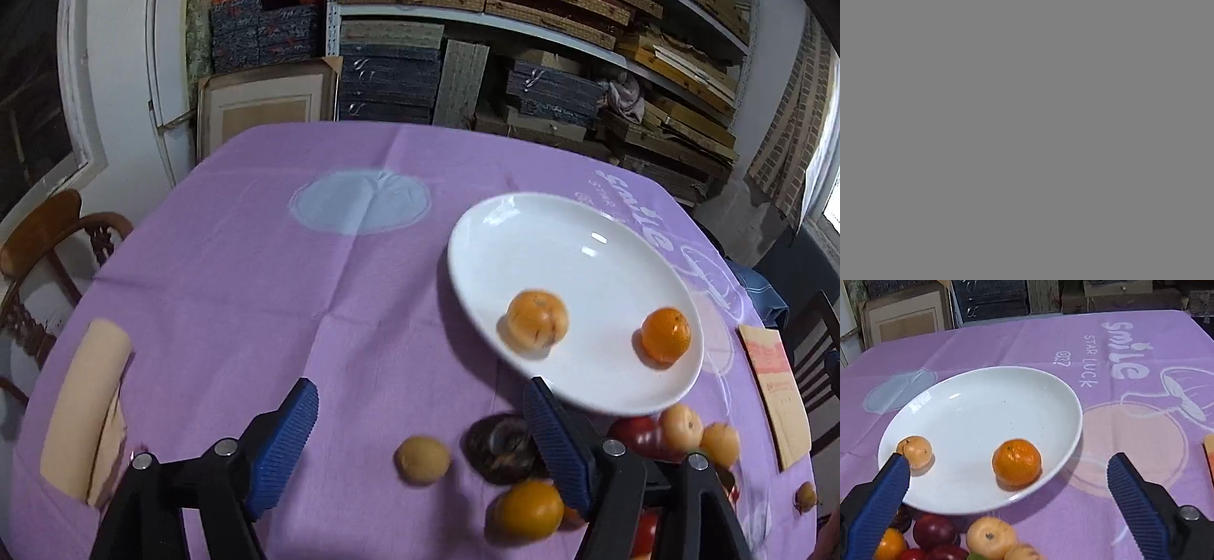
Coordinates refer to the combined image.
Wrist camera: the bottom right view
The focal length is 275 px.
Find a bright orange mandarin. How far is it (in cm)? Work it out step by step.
Pixel: (1016, 463)
Endpoints: (994, 472), (1040, 456)
Size in the image = sqrt((1040 - 994)**2 + (472 - 456)**2) = 49 px
Real size ~ 4.7 cm
Depth = focal length * real size / size in the image = 275 * 4.7 / 49 = 26.4 cm
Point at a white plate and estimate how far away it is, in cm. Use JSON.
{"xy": [976, 402], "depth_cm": 41.0}
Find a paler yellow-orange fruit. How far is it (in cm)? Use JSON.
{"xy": [915, 452], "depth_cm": 29.3}
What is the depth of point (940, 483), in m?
0.29
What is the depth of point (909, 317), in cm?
143.2
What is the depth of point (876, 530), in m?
0.08
